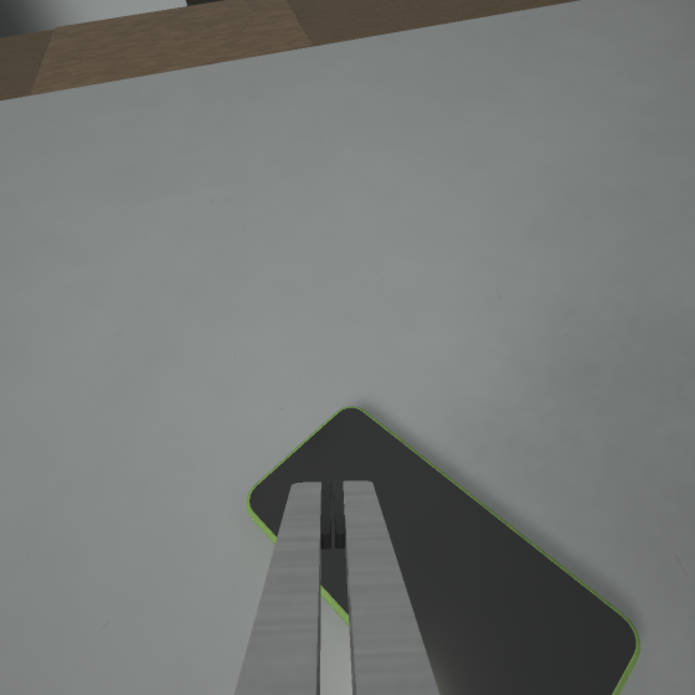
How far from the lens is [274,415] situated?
243mm

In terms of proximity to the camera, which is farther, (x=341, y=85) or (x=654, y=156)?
(x=341, y=85)

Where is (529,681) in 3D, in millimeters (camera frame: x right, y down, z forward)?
(60, 110, 161)

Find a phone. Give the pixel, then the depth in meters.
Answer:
[459,571], 0.184 meters

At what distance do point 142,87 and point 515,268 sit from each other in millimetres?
437

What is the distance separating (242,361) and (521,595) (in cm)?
17.0

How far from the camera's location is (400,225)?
13.09 inches

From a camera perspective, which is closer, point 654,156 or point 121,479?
point 121,479

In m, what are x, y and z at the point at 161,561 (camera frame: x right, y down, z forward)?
(-0.076, 0.088, 0.201)

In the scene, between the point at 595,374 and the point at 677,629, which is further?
the point at 595,374

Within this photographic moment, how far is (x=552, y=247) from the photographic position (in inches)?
12.12

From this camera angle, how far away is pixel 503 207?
33.7 cm

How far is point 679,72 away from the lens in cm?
44.8

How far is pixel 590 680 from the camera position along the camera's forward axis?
160 millimetres

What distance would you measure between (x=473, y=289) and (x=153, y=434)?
19.2 centimetres

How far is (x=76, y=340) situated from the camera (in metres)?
0.284

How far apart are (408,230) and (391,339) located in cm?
9.6

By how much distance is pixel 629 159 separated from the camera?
36.4 cm
